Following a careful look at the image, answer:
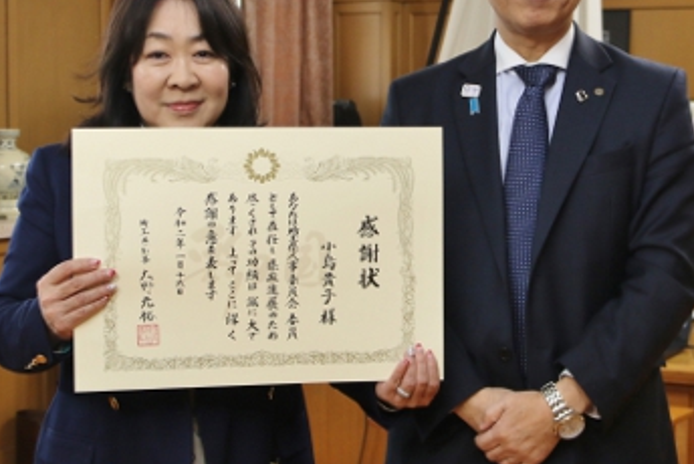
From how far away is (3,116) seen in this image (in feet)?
17.1

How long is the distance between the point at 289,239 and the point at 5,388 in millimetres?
3324

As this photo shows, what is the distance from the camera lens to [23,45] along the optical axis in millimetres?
5314

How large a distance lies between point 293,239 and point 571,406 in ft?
1.37

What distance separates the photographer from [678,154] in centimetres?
173

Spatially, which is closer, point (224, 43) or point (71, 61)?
point (224, 43)

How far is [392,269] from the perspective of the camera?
1.69 meters

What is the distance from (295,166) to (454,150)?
0.73 ft

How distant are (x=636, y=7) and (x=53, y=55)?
10.2 feet

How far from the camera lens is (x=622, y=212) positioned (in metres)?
1.71

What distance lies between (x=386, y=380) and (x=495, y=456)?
6.8 inches

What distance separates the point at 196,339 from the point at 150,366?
68 mm

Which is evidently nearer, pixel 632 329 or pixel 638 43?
pixel 632 329

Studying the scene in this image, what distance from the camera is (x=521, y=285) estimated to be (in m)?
1.71

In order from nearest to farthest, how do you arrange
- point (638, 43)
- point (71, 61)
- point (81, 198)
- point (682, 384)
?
point (81, 198), point (682, 384), point (71, 61), point (638, 43)

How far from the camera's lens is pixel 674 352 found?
3679 mm

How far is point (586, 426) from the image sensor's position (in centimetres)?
170

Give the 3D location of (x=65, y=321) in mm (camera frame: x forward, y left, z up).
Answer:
(1631, 344, -110)

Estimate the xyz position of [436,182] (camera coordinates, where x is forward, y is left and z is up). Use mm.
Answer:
(1687, -115, 63)

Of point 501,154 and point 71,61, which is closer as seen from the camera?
point 501,154

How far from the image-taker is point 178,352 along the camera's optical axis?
1.67 meters

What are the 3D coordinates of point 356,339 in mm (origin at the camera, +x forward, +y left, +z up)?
(1694, -12, -139)

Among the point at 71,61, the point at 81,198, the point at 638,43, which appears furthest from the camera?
the point at 638,43
